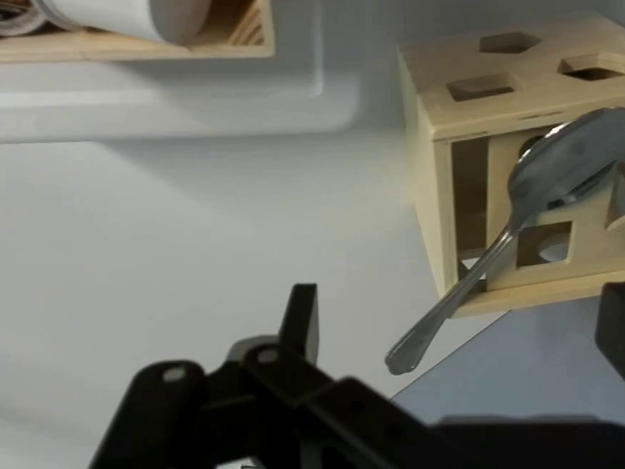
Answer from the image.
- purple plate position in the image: not in this picture
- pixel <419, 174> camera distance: 34.8 cm
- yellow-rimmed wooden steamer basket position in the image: not in view
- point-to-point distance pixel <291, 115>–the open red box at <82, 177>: not found
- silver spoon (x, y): <571, 157>
